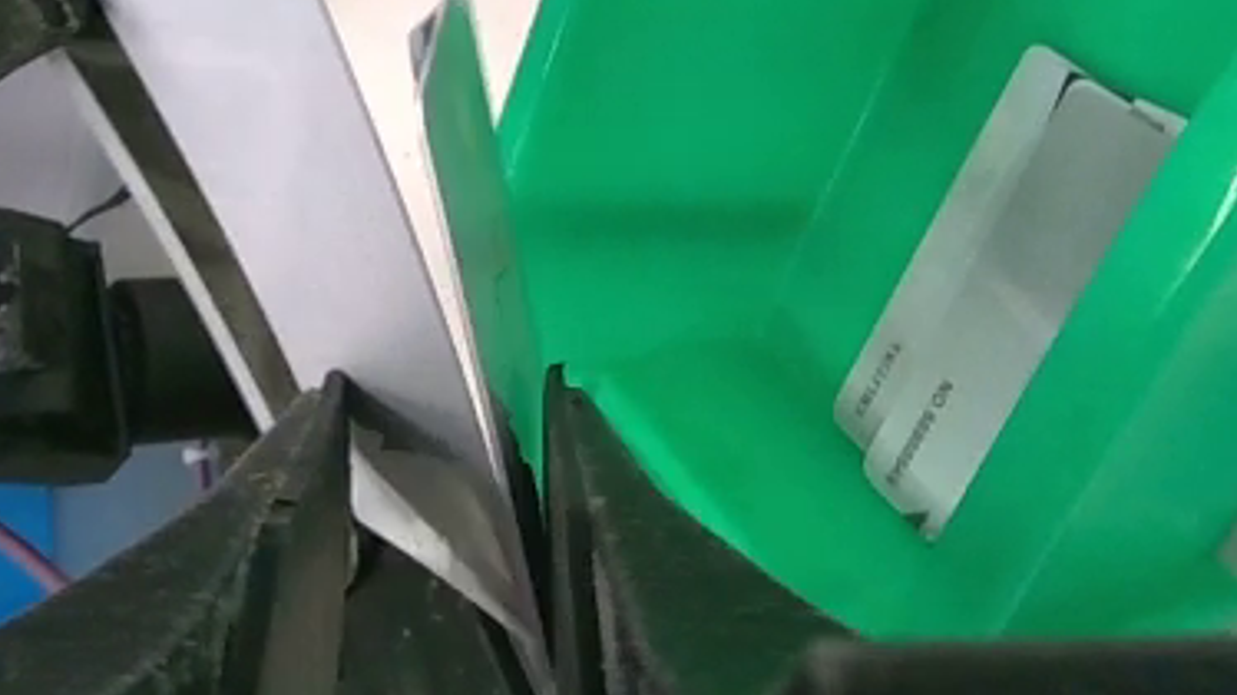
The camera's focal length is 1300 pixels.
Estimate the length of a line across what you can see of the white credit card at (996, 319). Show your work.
Physical size: about 8.6 cm
Edges: (890, 500), (1125, 101)
Size in pixels = sqrt((1125 - 890)^2 + (500 - 101)^2) = 463 px
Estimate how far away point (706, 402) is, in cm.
26.0
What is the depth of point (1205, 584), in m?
0.191
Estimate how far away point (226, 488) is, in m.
0.109
